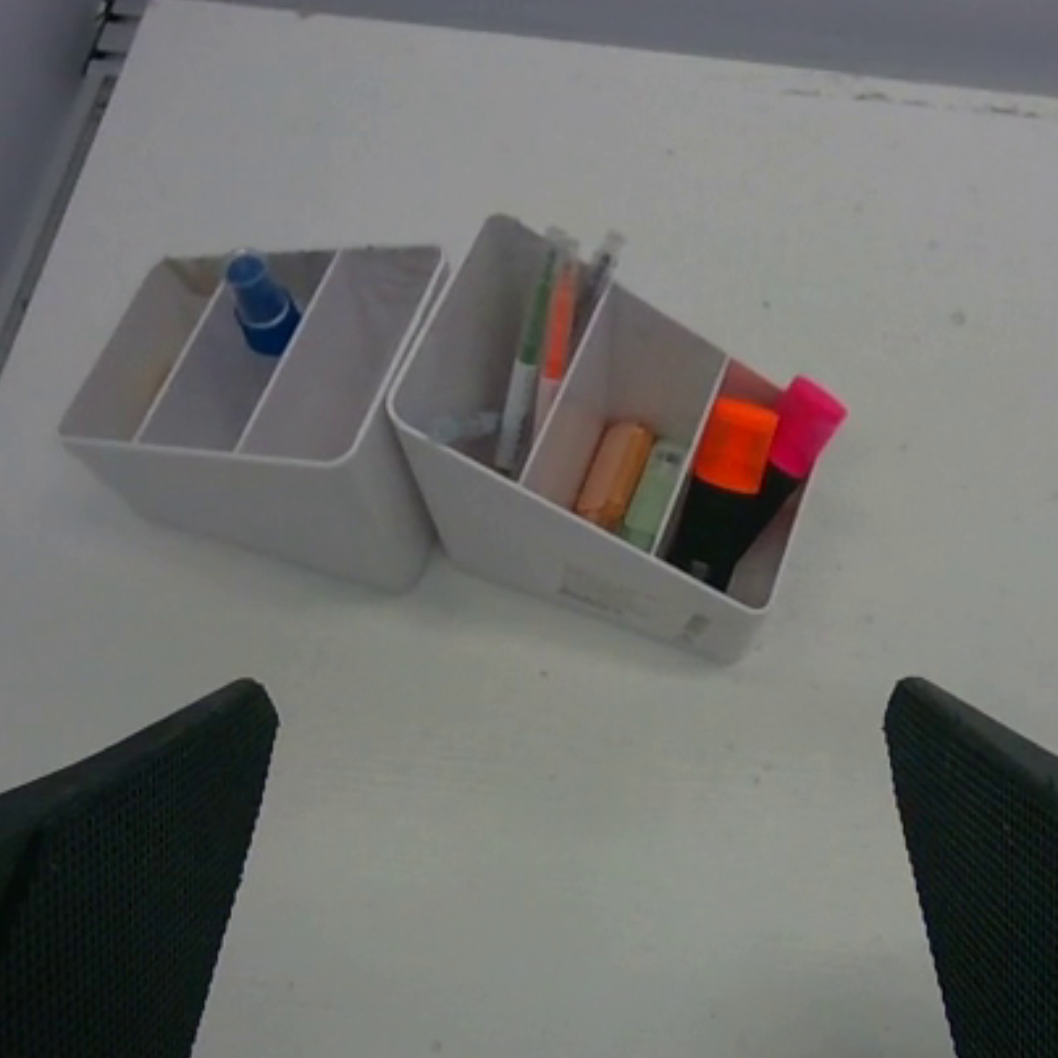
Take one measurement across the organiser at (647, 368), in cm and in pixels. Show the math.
Actual size: about 12.6 cm
Edge pixels: (527, 589), (679, 325)
Size in pixels = sqrt((679 - 527)^2 + (589 - 325)^2) = 305 px
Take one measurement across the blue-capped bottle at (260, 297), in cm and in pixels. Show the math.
Actual size: about 4.0 cm
Edge pixels: (240, 250), (282, 349)
Size in pixels = sqrt((282 - 240)^2 + (349 - 250)^2) = 108 px
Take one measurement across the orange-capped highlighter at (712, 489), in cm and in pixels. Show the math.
Actual size: about 2.6 cm
Edge pixels: (690, 483), (753, 501)
Size in pixels = sqrt((753 - 690)^2 + (501 - 483)^2) = 66 px
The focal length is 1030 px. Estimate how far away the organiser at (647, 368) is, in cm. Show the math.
Distance from the camera = focal length * actual size / size in pixels = 1030 * 12.6 / 305 = 42.6 cm
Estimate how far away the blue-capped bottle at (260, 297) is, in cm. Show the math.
Distance from the camera = focal length * actual size / size in pixels = 1030 * 4.0 / 108 = 38.1 cm
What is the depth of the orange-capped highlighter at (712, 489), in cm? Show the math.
Distance from the camera = focal length * actual size / size in pixels = 1030 * 2.6 / 66 = 40.6 cm
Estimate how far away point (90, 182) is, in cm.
53.9
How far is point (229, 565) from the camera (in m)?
0.462
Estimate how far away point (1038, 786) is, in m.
0.100
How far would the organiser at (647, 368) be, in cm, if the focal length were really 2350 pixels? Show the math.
Distance from the camera = focal length * actual size / size in pixels = 2350 * 12.6 / 305 = 97.1 cm
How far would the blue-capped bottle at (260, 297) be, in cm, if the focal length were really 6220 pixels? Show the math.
Distance from the camera = focal length * actual size / size in pixels = 6220 * 4.0 / 108 = 230.4 cm
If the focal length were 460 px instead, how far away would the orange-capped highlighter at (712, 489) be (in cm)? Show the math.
Distance from the camera = focal length * actual size / size in pixels = 460 * 2.6 / 66 = 18.1 cm
